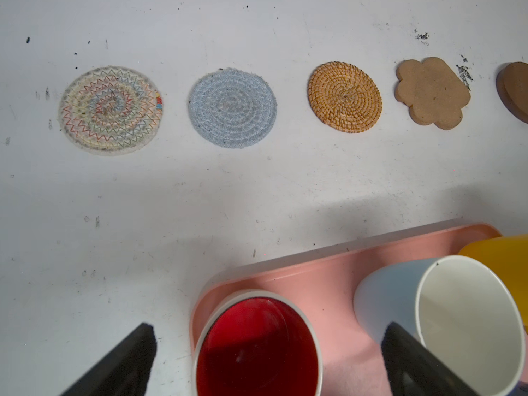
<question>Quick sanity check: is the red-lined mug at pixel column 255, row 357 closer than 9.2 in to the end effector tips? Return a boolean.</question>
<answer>True</answer>
